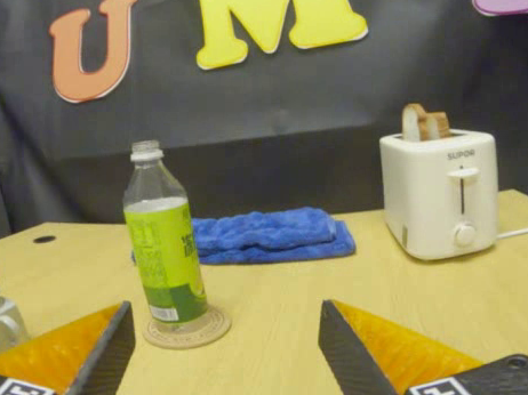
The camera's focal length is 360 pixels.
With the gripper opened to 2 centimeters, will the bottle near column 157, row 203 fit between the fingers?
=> No.
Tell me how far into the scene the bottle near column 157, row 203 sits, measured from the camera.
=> 31.7 centimeters.
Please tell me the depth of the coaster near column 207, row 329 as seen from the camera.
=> 32.8 centimeters.
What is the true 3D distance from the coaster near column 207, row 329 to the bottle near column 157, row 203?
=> 15.9 centimeters.
